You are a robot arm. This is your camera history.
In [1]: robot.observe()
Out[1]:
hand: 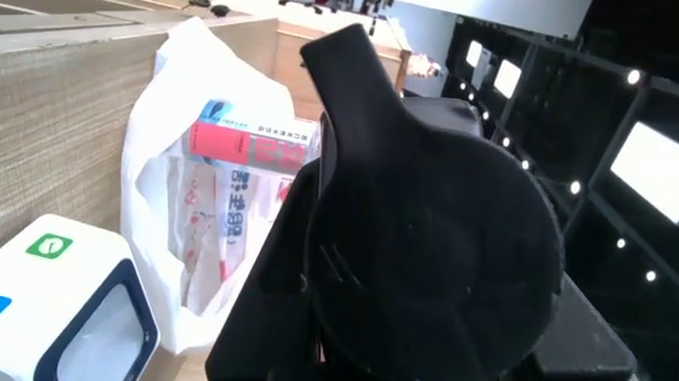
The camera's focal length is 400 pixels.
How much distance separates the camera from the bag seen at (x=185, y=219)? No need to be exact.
48 cm
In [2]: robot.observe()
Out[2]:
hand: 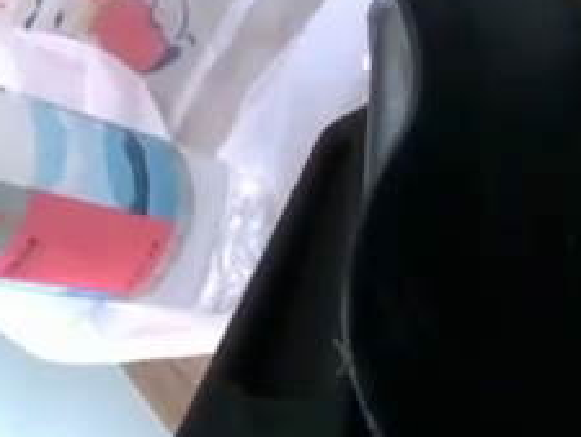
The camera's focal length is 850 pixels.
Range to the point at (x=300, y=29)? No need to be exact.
32 cm
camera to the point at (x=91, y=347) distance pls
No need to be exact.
28 cm
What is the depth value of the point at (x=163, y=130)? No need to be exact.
35 cm
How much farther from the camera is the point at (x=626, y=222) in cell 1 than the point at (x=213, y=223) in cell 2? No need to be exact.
322 cm
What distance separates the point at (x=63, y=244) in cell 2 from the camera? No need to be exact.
25 cm
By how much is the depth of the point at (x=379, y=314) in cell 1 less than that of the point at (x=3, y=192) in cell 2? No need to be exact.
17 cm
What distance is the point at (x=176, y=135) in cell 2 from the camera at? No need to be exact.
35 cm
